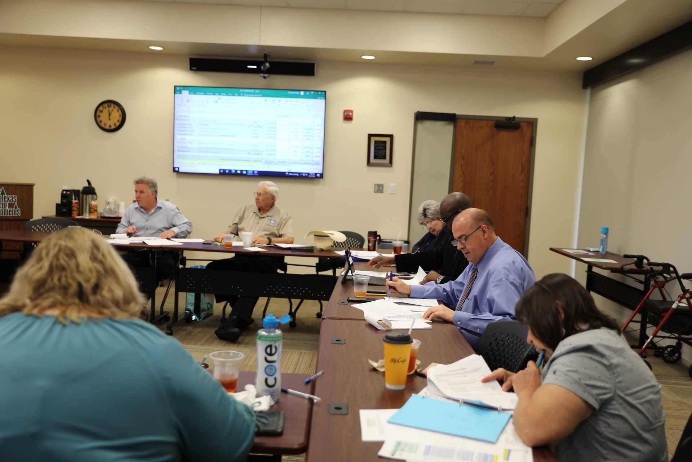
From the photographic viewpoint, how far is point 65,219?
17.2 ft

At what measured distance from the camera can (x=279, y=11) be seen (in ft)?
19.1

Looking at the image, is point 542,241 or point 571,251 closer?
point 571,251

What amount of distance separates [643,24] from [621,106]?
3.90 ft

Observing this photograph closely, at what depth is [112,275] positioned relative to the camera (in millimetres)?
1081

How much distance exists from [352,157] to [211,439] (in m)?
5.61

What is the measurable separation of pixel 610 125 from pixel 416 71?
2242mm

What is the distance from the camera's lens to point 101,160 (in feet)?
21.5

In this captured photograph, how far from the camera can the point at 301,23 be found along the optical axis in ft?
19.2

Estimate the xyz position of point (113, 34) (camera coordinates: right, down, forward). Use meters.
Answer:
(-2.54, -2.14, 5.84)

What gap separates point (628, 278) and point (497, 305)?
3.54m

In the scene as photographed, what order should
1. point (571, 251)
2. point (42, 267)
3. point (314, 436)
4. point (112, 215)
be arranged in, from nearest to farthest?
1. point (42, 267)
2. point (314, 436)
3. point (571, 251)
4. point (112, 215)

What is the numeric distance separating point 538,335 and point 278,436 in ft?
2.46

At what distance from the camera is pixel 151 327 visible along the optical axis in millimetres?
1071

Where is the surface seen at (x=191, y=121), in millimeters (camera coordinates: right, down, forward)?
(-1853, -1314, 6406)

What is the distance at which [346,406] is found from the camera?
142 cm

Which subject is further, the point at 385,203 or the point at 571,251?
the point at 385,203

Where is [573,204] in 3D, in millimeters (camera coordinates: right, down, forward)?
(2781, -328, 6539)

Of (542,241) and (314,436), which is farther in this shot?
(542,241)

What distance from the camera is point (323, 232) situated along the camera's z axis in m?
4.57

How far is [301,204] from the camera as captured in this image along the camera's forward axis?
21.6 feet

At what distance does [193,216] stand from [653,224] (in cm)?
497

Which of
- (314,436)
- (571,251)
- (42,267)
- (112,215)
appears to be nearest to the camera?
(42,267)
